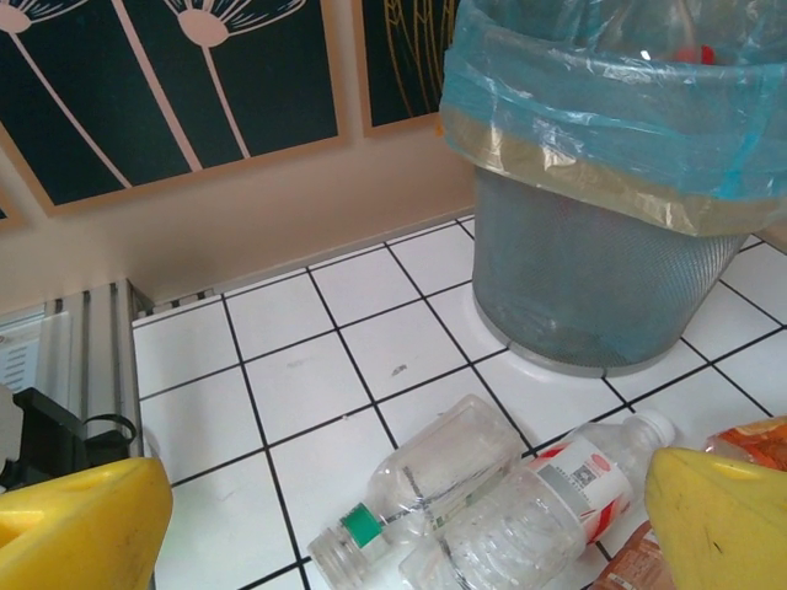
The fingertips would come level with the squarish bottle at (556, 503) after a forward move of 6.0 in.
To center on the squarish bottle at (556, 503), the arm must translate right.
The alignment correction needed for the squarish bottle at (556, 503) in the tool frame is 4.0 in to the right and 7.2 in down.
